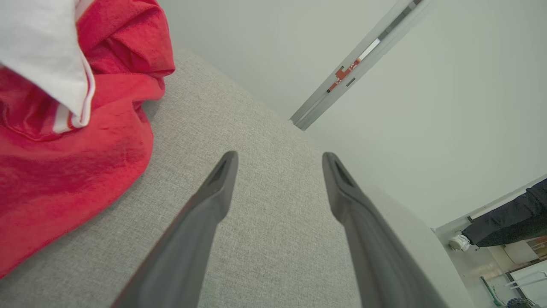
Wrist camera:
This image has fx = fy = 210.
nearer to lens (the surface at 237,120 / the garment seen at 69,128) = The garment seen at 69,128.
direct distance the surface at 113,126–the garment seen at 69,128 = 0.024 meters.
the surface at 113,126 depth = 0.146 meters.
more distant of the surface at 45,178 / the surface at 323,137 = The surface at 323,137.
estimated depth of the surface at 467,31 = 0.575 meters.
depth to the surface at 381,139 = 0.802 meters.
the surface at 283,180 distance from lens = 0.303 meters.
